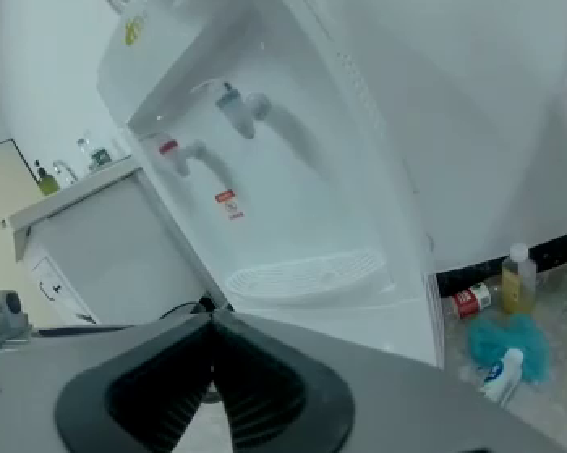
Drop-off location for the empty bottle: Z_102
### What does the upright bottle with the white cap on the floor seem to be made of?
It seems to be made of clear plastic.

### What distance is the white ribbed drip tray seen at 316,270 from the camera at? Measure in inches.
12.0

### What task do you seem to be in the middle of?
It isn't clear from this one view, but you may be tidying up the items lying on the floor.

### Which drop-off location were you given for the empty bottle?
Z_102

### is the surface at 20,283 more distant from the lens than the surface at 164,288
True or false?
true

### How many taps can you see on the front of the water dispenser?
Two taps

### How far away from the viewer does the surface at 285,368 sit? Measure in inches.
2.8

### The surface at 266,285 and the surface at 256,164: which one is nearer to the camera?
surface at 256,164

